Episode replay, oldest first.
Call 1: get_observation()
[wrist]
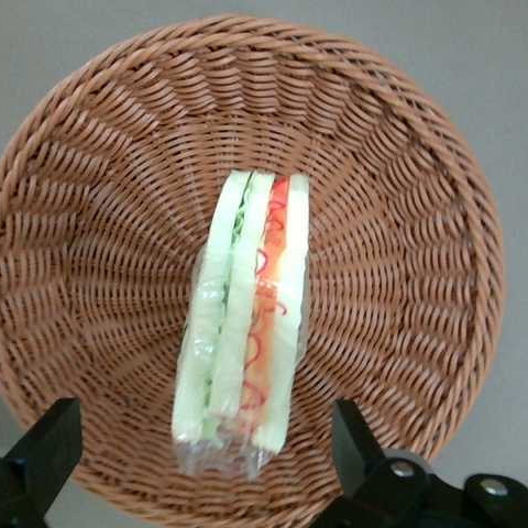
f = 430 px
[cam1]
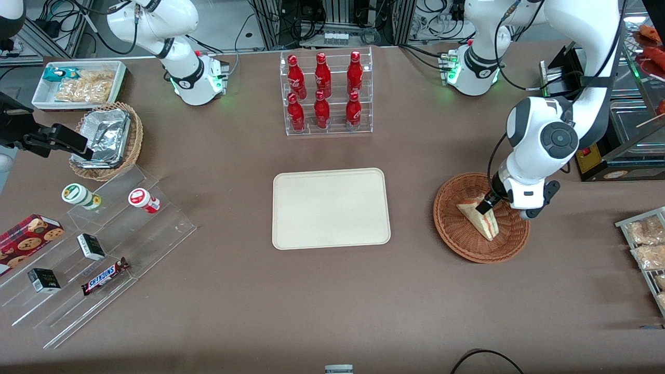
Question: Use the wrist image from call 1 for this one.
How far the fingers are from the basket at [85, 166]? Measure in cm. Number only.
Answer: 16.6

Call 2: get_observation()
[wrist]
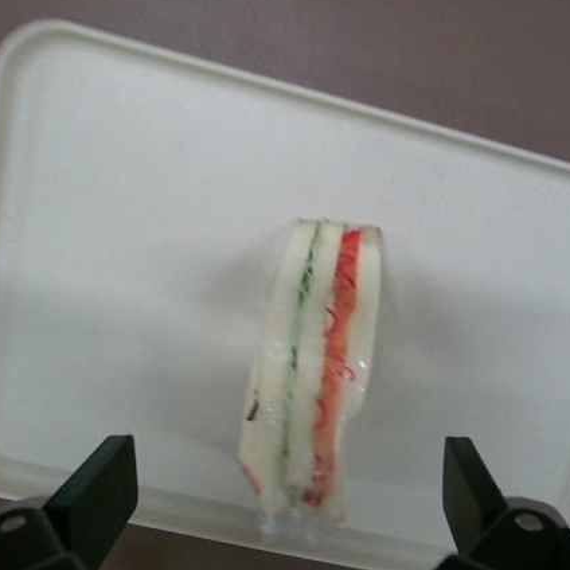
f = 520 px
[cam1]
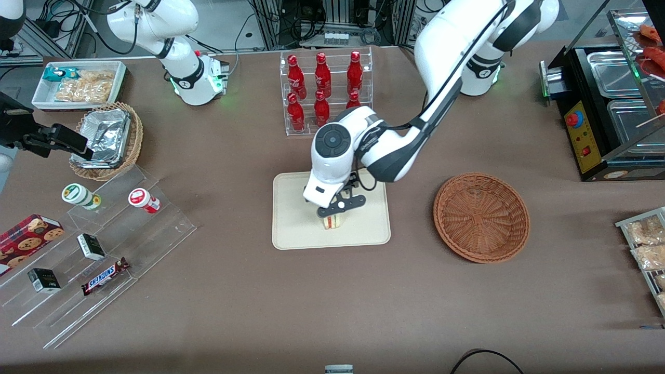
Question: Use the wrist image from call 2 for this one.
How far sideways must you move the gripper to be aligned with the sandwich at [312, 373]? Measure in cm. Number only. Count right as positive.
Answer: 0.3

